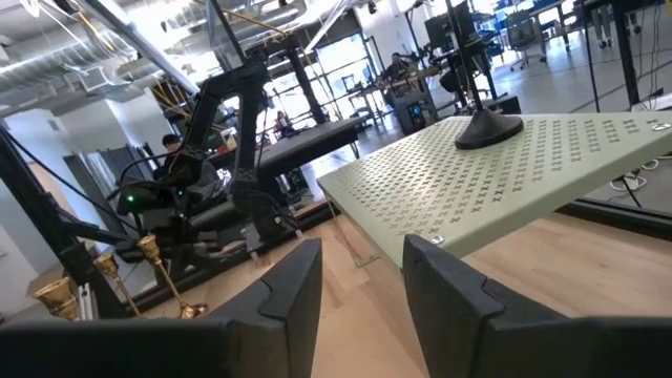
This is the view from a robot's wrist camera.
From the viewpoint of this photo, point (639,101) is 2.50 m away.
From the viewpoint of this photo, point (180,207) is 0.64 m away.
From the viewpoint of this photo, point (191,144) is 0.67 m away.
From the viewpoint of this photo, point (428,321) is 0.09 m away.
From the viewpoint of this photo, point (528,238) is 0.43 m away.
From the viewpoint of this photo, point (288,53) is 1.42 m away.
